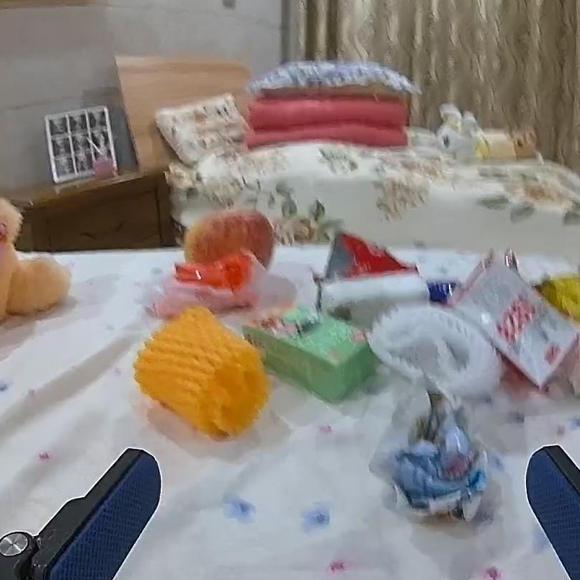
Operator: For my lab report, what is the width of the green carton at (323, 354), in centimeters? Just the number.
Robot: 5
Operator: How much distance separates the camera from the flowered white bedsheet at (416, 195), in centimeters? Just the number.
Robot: 108
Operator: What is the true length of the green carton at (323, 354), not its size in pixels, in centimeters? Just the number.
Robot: 9
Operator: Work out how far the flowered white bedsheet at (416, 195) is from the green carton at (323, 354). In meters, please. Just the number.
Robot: 0.90
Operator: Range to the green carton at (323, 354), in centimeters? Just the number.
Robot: 27
